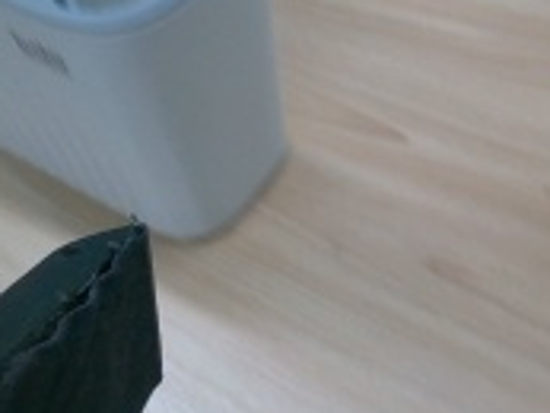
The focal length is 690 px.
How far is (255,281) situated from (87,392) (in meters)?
0.19

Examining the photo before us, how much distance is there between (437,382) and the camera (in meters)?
0.24

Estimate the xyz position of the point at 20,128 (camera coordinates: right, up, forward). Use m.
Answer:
(-0.095, 0.030, 0.281)

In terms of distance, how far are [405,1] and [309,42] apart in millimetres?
58

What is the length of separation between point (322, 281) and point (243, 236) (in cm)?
3.9

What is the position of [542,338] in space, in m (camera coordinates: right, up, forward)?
(0.097, -0.048, 0.239)

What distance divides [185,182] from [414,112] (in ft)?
0.38

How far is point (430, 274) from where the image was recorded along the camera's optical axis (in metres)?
0.26

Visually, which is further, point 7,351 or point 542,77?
point 542,77

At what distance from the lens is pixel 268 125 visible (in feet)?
0.89

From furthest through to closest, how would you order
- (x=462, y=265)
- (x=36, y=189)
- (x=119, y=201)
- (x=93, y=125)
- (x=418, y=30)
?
(x=418, y=30)
(x=36, y=189)
(x=119, y=201)
(x=462, y=265)
(x=93, y=125)

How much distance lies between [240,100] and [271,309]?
0.256 feet

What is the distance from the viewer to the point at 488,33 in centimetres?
33.6

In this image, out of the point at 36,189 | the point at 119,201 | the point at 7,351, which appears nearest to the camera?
the point at 7,351

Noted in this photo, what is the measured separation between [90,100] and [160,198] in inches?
2.01

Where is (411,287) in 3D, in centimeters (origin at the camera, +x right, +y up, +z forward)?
(5.3, -3.1, 25.9)

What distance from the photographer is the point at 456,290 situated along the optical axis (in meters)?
0.26

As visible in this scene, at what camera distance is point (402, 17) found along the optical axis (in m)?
0.35

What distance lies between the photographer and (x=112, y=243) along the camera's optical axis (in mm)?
90

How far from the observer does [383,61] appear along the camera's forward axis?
1.090ft

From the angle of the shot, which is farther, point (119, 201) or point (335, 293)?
point (119, 201)

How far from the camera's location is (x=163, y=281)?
0.28 m

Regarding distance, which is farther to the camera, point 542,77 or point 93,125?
point 542,77
